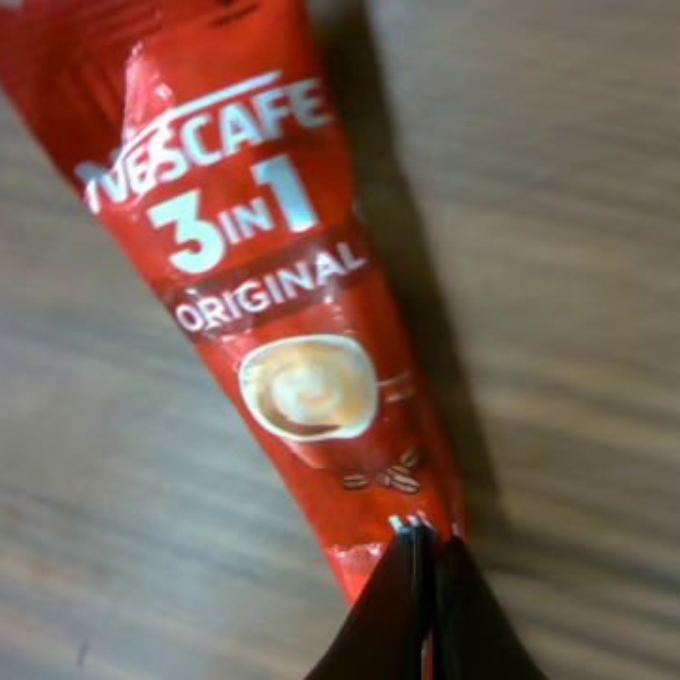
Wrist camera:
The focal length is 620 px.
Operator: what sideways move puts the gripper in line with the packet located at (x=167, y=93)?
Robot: 3.0 cm to the left
